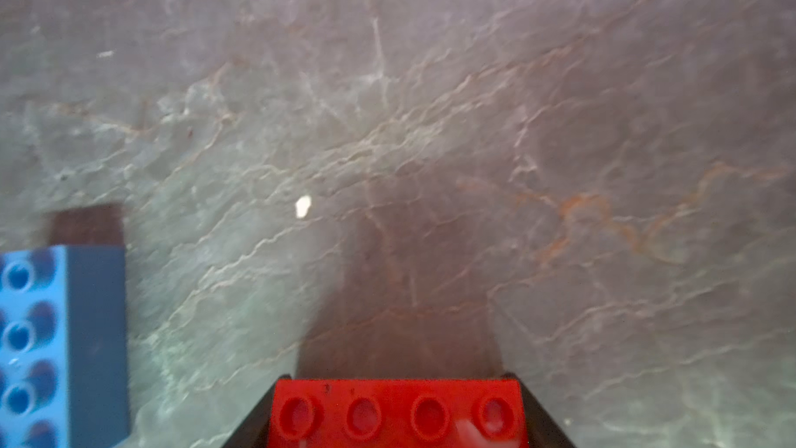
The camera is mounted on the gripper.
Which side would I find the blue brick @ (x=55, y=329) on relative to my fingers, left or right?
left

How much do the fingers need to go left or right to get in line with the red lego brick @ (x=361, y=437)? Use centimetres. Digits only. Positive means left.
0.9

In the gripper's frame of reference, is the blue brick @ (x=55, y=329) up or down from the jaws' axis, and how much? Use centimetres. Digits only. Use signs: + is up.
2.2

